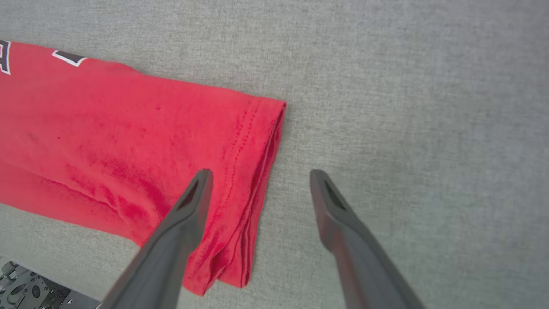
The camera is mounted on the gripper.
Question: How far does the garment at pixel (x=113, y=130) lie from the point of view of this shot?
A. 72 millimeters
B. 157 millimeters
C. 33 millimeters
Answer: B

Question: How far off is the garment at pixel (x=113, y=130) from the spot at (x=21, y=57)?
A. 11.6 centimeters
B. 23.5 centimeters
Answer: A

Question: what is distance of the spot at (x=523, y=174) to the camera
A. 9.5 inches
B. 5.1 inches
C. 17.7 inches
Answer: B

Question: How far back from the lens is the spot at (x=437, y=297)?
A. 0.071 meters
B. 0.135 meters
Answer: B

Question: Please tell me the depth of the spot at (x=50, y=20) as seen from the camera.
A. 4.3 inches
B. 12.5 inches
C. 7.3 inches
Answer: C

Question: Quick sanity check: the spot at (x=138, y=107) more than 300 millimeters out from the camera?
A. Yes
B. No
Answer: B

